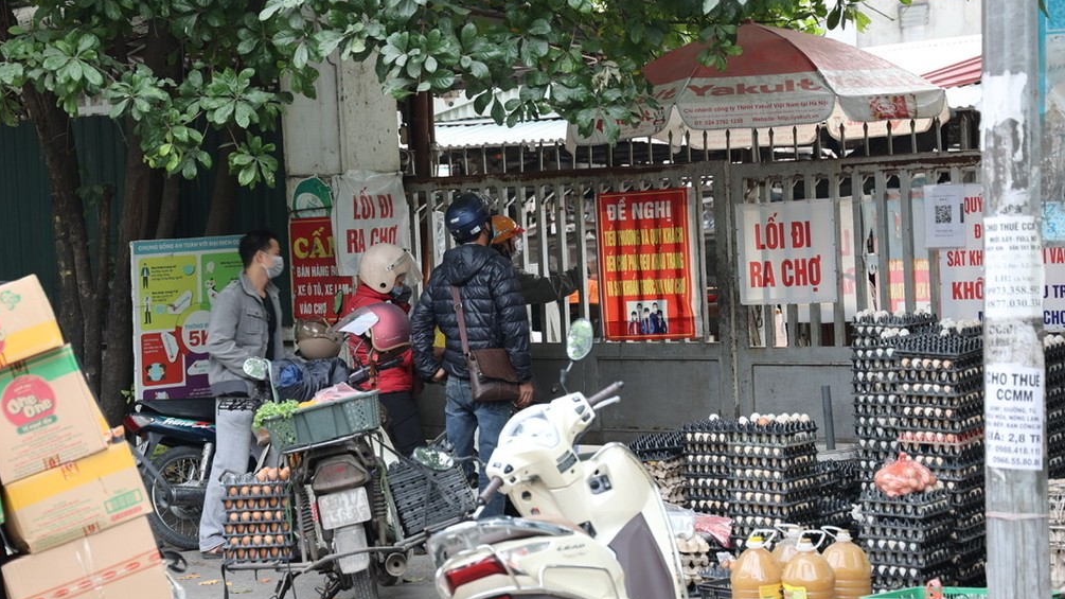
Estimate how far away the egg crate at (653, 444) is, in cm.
859.4
